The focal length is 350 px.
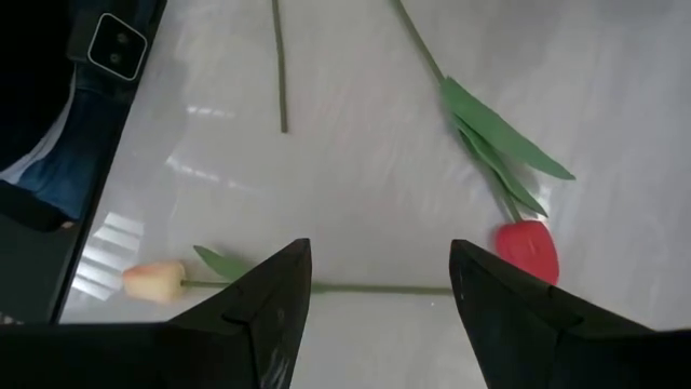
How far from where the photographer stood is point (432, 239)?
249 millimetres

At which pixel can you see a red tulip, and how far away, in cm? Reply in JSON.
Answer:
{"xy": [527, 250], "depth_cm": 21.9}

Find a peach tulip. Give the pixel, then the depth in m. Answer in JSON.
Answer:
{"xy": [152, 281], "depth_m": 0.267}

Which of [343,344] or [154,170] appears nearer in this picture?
[343,344]

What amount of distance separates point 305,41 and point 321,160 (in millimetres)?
102

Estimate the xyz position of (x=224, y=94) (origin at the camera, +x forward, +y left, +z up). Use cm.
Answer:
(30.0, 11.0, 8.8)

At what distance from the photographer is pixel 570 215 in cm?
23.0

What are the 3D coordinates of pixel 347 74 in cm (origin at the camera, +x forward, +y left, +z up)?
(27.6, 0.3, 9.7)

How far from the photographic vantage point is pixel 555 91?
0.24 meters

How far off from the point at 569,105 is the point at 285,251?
9.17 inches

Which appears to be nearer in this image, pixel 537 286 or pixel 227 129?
pixel 537 286

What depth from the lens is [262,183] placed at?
28.4 cm

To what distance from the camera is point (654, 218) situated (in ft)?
0.72

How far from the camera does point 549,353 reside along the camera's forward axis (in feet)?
0.20

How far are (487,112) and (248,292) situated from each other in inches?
8.19

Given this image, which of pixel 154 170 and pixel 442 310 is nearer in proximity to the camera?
pixel 442 310

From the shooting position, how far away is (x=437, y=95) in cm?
25.8

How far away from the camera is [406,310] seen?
9.76 inches

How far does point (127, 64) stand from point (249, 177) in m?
0.15
